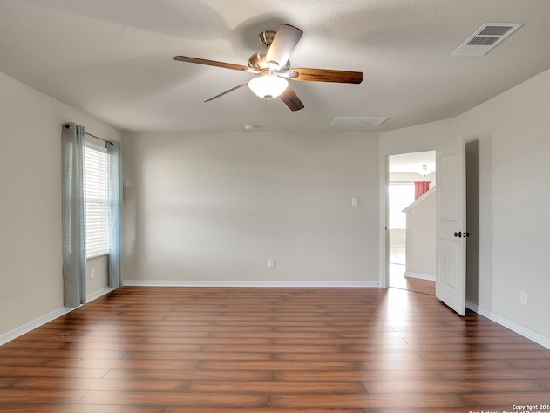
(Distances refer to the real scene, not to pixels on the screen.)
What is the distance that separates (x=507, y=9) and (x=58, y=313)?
4.70 metres

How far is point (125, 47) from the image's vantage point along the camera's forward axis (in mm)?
2221

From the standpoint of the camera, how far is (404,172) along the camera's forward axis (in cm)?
938

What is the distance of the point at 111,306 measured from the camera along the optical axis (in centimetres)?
375

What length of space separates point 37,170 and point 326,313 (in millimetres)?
3439

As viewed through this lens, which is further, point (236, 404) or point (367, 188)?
point (367, 188)

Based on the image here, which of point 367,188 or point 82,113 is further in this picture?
point 367,188

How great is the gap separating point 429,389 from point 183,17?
2.87 meters

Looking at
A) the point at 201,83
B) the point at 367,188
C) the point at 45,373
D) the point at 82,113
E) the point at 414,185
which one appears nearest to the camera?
the point at 45,373

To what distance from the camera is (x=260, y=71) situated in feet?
6.91

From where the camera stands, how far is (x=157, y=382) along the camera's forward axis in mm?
2094

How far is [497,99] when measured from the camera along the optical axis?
321 cm

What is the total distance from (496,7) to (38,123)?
156 inches

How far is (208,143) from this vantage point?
15.6 ft

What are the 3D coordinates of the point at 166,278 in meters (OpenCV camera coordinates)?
(-1.69, 1.12, 4.74)

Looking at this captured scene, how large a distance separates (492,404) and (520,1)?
239cm

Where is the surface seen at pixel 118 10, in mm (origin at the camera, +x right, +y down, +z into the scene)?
(-930, -1165, 1812)

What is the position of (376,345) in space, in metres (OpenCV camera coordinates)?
(0.89, 1.22, 2.67)

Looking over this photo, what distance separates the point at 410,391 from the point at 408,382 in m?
0.11

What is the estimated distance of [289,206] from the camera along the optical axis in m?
4.76

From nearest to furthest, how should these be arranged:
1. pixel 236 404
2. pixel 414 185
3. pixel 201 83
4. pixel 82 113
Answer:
pixel 236 404 < pixel 201 83 < pixel 82 113 < pixel 414 185

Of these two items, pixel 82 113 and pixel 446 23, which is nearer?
pixel 446 23

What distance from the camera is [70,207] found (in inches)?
135
